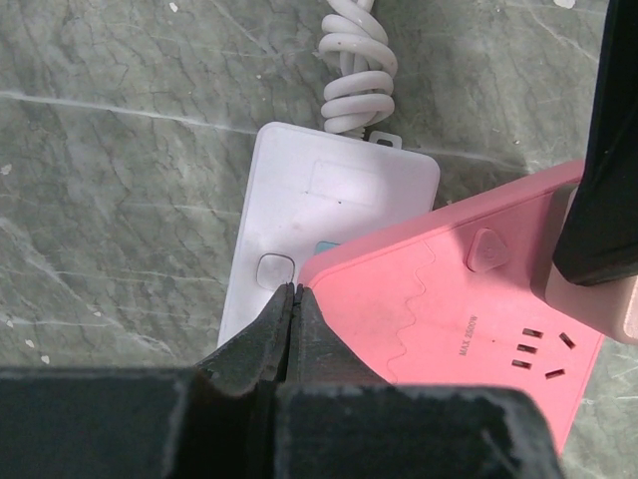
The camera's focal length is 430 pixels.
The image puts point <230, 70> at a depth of 7.8 inches.
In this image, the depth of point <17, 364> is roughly 8.3 inches.
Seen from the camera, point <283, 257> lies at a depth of 7.1 inches.
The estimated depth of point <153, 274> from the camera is 8.2 inches.
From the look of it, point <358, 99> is 7.0 inches from the camera.
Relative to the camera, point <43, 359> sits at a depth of 8.3 inches.
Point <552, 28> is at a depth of 8.1 inches.
